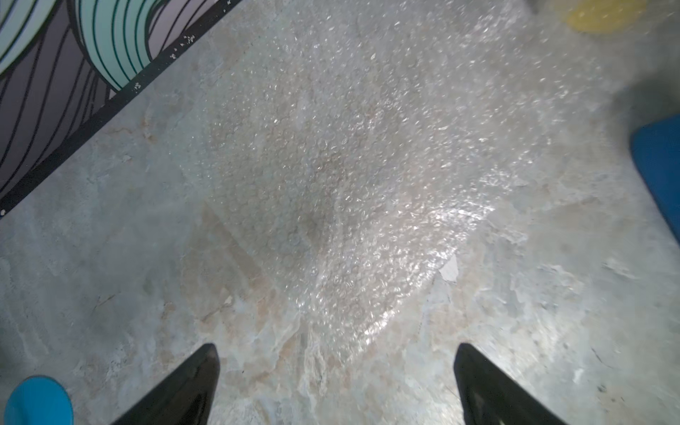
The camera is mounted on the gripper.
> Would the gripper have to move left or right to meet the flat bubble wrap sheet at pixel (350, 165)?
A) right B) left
A
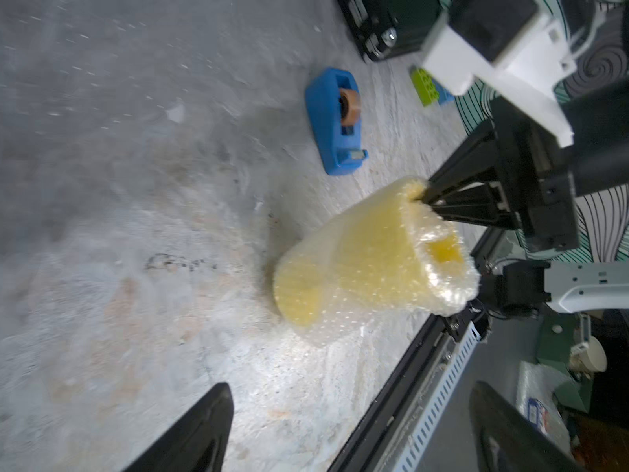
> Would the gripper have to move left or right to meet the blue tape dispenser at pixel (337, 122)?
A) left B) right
A
